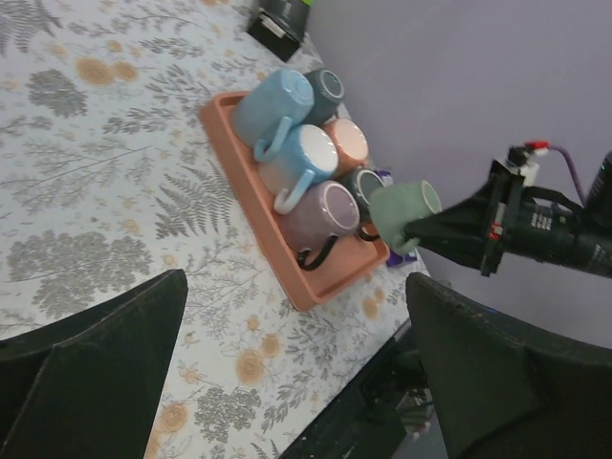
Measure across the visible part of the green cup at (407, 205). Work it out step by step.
Physical span ~ 8.5 cm
Endpoints: (379, 234), (429, 184)
Apparent span = sqrt((429 - 379)**2 + (234 - 184)**2) = 71 px
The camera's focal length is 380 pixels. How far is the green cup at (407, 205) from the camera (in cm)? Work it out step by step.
Depth = focal length * physical span / apparent span = 380 * 8.5 / 71 = 45.5 cm
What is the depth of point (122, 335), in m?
0.10
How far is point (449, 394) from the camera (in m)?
0.11
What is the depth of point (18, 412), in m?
0.06
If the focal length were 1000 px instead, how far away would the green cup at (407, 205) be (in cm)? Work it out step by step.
Depth = focal length * physical span / apparent span = 1000 * 8.5 / 71 = 119.7 cm
